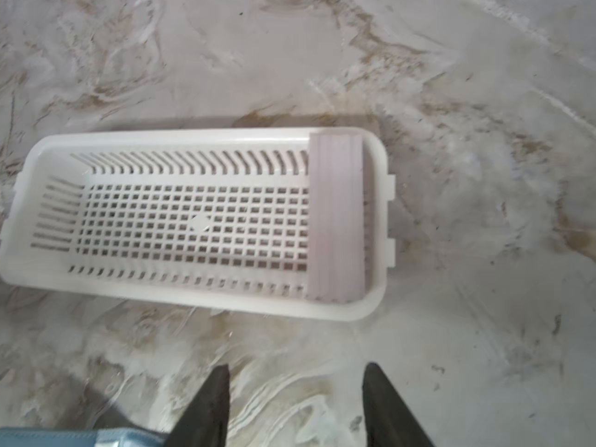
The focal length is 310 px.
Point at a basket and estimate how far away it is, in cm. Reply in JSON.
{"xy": [172, 137], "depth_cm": 21.8}
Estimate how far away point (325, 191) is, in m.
0.169
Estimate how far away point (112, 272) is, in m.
0.249
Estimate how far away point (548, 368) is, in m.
0.175
